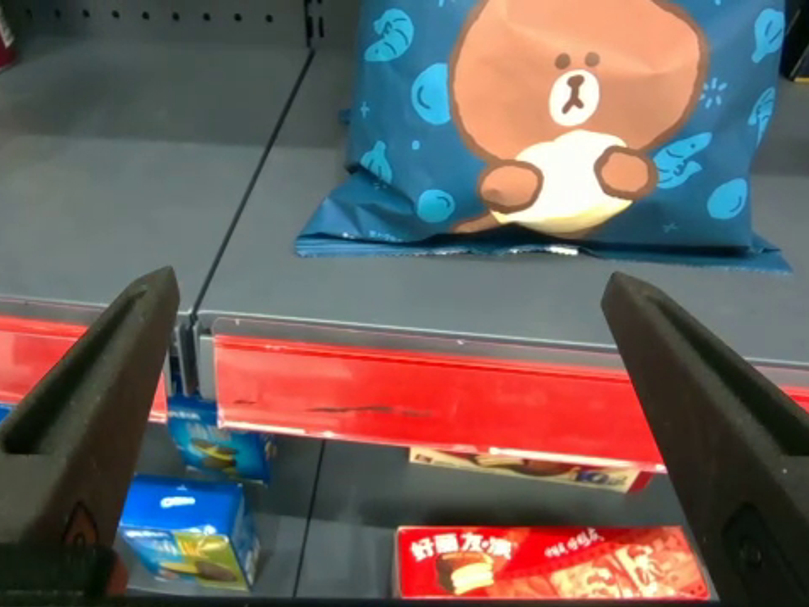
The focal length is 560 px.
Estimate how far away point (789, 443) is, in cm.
8.0
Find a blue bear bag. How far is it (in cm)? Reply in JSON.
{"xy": [558, 117], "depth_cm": 19.9}
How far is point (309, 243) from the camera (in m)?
0.25
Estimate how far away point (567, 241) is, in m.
0.24
